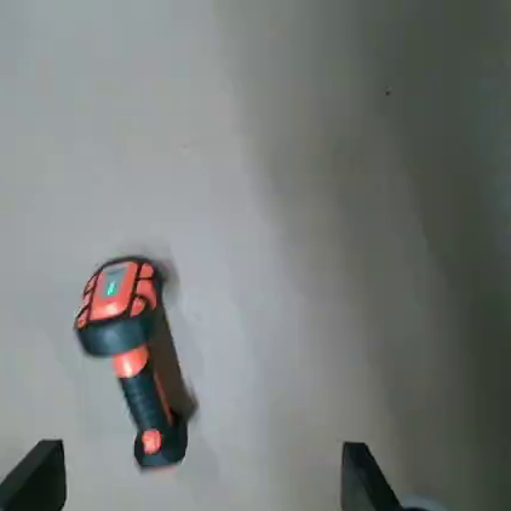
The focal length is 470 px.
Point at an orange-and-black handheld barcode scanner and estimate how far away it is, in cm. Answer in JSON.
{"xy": [116, 320], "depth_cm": 38.6}
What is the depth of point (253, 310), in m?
0.474
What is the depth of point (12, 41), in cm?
42.3
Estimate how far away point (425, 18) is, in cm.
40.8
